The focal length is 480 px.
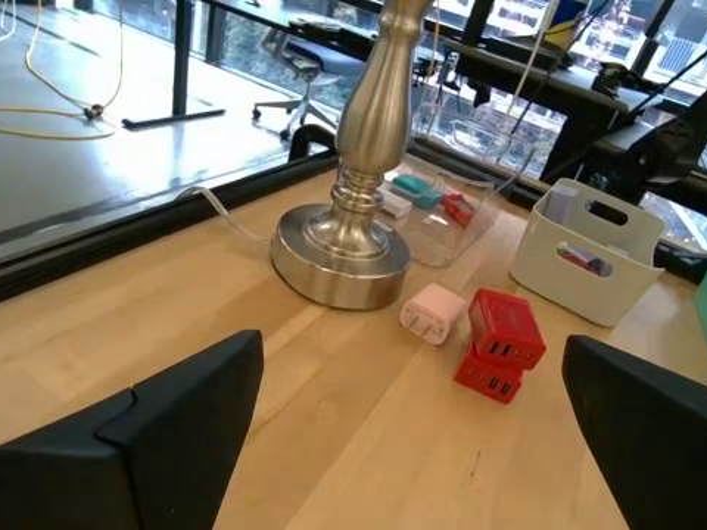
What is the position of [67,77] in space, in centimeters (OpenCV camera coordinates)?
(-187.4, -122.9, 316.1)

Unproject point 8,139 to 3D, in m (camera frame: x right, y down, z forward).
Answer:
(-1.673, -0.610, 2.344)

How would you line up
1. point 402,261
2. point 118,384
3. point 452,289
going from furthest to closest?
point 452,289, point 402,261, point 118,384

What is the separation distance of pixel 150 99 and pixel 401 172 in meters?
3.042

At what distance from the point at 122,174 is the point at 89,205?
0.348 meters

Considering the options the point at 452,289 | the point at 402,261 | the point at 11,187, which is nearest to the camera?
the point at 402,261

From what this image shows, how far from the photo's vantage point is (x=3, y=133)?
7.823 feet

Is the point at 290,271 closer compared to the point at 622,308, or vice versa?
the point at 290,271

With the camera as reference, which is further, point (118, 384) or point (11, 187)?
point (11, 187)

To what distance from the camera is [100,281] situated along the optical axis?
14.32 inches

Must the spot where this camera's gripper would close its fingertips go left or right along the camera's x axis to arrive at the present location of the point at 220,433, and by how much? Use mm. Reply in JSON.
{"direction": "left", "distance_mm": 37}

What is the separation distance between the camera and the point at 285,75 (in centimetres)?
354.5

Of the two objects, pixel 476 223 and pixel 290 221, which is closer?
pixel 290 221

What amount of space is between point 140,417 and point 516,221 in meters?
0.675

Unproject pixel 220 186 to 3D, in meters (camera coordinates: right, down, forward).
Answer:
(-0.138, -0.082, 0.501)

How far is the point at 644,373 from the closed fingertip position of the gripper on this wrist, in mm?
47

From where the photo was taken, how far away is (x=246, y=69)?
143.08 inches

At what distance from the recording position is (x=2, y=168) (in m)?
2.119

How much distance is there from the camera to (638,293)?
45.3cm

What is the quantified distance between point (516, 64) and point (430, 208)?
68.0 cm

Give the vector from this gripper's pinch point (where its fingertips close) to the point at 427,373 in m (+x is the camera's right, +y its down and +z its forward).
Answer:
(0.045, 0.064, 0.259)

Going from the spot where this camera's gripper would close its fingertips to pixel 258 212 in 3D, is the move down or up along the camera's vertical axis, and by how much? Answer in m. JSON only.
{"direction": "up", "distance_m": 0.076}

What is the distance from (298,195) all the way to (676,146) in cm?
48.8

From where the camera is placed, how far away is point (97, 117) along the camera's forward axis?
9.198 ft

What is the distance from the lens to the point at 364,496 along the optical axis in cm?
27.0

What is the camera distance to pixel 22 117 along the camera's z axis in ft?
8.425

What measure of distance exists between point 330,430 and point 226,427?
0.747 feet
